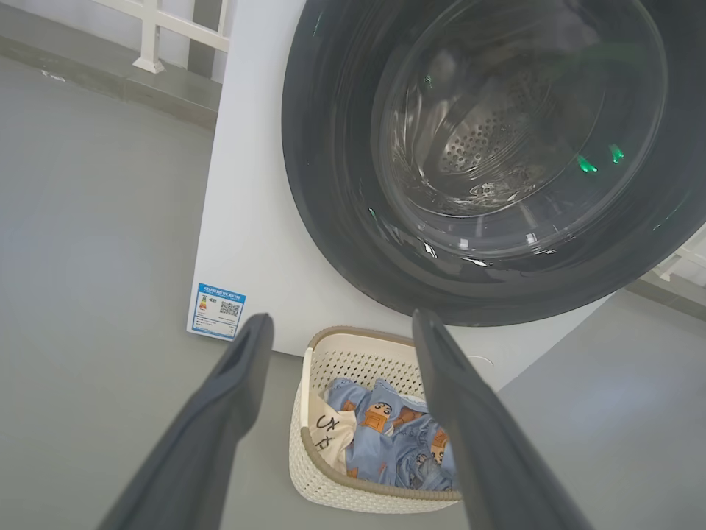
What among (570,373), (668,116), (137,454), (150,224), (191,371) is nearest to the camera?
(668,116)

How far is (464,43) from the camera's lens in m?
0.346

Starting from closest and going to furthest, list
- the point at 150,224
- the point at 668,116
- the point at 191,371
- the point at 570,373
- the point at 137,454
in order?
the point at 668,116
the point at 137,454
the point at 191,371
the point at 150,224
the point at 570,373

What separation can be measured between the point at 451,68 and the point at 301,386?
385 millimetres

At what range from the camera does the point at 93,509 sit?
1.263 feet

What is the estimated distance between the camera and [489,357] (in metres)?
0.631

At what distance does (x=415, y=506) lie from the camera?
0.445 m

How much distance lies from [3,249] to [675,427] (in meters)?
1.506

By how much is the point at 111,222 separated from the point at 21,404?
0.367 metres

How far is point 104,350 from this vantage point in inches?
20.19

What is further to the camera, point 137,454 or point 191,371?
point 191,371

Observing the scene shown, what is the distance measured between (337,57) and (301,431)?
1.241 ft

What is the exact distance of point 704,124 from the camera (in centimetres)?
34.4

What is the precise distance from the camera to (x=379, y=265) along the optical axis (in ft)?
1.454

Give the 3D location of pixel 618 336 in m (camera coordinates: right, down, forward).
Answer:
(0.858, 0.230, 1.168)

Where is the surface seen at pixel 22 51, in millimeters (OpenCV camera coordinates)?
(-808, -520, 826)

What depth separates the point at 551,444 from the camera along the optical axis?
0.718 meters

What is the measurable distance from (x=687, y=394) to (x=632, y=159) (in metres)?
1.077

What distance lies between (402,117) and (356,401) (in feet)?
1.348

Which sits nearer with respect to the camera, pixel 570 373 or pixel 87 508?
pixel 87 508

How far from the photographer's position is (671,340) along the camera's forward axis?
1.296 m

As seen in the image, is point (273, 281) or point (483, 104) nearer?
point (483, 104)

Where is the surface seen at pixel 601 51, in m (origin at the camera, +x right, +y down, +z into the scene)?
(0.242, -0.209, 0.341)
